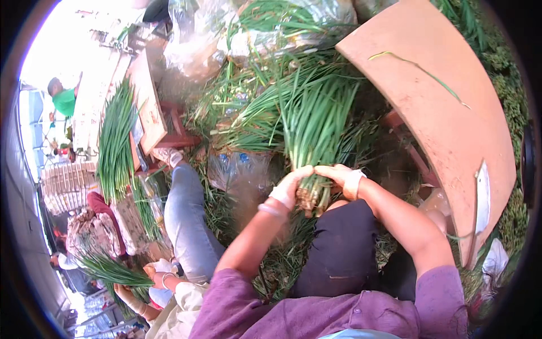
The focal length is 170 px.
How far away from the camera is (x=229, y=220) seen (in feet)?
2.67

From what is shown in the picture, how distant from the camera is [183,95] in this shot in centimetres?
81.7

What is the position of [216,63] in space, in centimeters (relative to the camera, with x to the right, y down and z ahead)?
(-25.7, -47.7, 69.5)

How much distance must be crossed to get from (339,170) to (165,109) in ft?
2.76

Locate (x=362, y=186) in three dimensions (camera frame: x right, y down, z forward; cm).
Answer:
(19.1, 4.6, 32.4)

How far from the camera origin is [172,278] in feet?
1.41

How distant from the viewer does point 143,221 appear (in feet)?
2.84

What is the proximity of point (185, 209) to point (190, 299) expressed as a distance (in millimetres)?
253

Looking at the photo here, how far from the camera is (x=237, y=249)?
0.33m

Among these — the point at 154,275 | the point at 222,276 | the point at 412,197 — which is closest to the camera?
the point at 222,276

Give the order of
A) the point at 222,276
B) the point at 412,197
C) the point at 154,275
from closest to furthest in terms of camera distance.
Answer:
the point at 222,276 < the point at 154,275 < the point at 412,197

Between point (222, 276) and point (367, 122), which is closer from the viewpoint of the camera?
point (222, 276)

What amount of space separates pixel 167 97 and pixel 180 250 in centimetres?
96.0

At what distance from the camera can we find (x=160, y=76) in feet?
3.04

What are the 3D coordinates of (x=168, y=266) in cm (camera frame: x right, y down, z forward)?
(-41.1, 40.7, 51.6)

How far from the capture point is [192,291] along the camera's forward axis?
0.33 meters

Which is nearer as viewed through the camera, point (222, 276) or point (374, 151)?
point (222, 276)

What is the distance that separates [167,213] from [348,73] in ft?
2.21

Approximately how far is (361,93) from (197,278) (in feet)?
2.75

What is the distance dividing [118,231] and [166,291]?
88.8cm

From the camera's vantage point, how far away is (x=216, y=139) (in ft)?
2.04

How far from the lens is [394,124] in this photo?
45.3cm

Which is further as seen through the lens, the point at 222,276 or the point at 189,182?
the point at 189,182
